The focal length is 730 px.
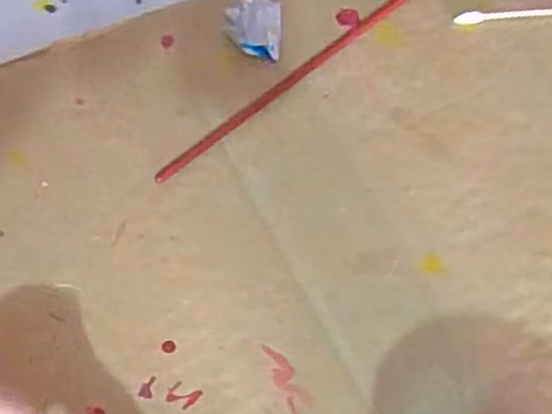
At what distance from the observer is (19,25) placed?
1.203 ft

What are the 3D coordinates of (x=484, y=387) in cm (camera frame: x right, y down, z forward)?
(7.9, 6.9, 28.6)

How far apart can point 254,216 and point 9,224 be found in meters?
0.10

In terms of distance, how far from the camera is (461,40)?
0.36 meters

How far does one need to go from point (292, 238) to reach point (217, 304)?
44 mm

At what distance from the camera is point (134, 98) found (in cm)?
33.5

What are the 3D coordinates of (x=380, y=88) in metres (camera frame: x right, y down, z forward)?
(0.047, -0.054, 0.350)

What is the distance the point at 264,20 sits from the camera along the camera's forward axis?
0.36m

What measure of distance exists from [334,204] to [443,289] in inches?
2.25

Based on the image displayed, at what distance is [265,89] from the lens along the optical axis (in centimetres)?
34.3

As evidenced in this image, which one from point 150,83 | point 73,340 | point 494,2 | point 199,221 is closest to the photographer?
point 73,340

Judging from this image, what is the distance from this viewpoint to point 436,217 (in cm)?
31.9

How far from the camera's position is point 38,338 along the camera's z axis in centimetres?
27.6

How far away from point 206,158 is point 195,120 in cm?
2.2

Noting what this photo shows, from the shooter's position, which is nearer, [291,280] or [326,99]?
[291,280]

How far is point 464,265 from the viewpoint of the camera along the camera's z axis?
0.31 m

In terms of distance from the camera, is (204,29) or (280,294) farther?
(204,29)

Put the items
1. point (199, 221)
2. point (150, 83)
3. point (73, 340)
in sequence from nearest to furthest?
point (73, 340) < point (199, 221) < point (150, 83)

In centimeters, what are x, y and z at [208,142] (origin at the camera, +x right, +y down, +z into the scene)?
(-3.1, -2.8, 32.7)

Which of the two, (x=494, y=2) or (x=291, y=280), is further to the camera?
(x=494, y=2)

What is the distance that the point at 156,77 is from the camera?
0.34m

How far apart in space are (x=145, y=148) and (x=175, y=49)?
0.197ft

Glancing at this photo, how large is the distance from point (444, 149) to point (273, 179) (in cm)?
7.7
